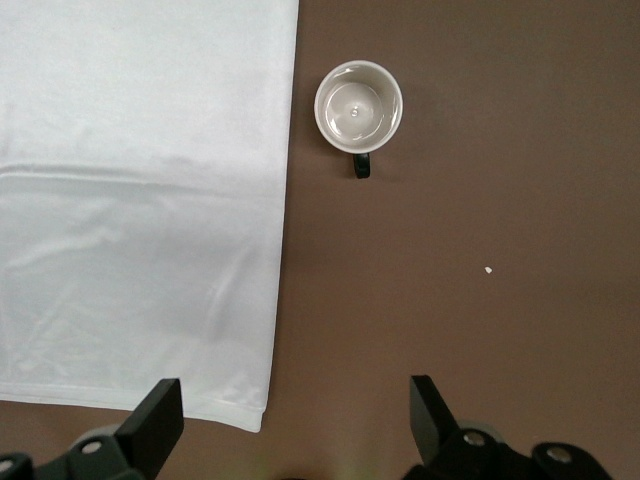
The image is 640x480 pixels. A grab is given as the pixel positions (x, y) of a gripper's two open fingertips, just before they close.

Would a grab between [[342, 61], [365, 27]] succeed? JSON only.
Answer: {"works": false, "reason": "finger_hits_object"}

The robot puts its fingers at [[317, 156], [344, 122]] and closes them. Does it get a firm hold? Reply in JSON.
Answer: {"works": true}

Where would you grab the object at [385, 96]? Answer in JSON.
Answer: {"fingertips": [[372, 98], [395, 64]]}

